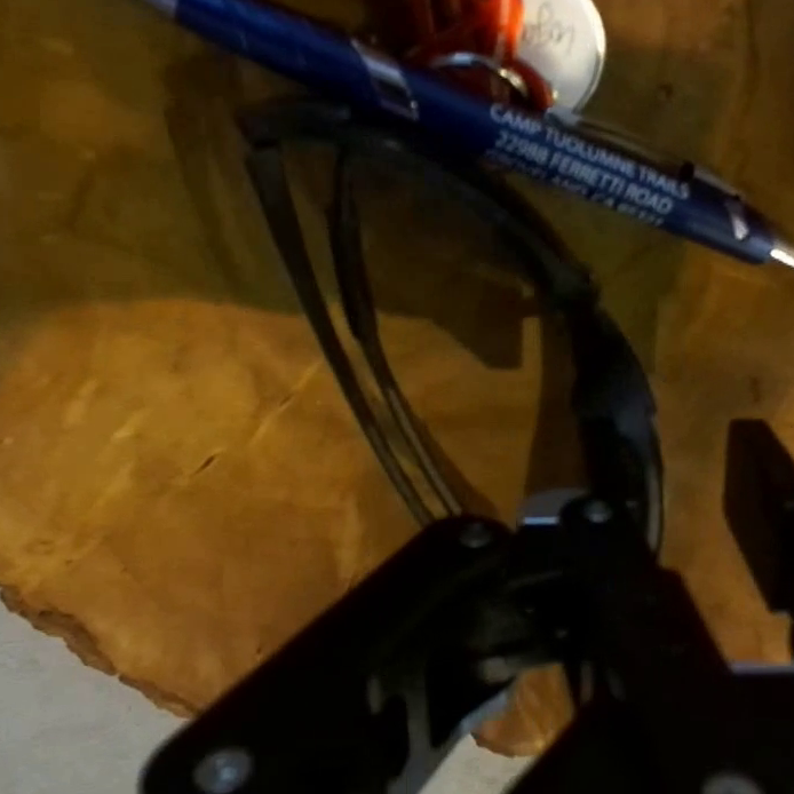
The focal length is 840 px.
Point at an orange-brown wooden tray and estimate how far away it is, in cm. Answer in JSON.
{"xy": [127, 451], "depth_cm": 18.7}
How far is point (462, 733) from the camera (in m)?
0.116
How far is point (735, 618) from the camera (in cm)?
21.0
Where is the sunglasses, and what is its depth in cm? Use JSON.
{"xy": [612, 382], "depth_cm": 17.0}
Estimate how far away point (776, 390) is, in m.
0.196
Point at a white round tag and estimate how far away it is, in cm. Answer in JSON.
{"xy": [561, 39], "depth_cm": 16.4}
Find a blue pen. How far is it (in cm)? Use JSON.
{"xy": [459, 113], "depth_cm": 15.4}
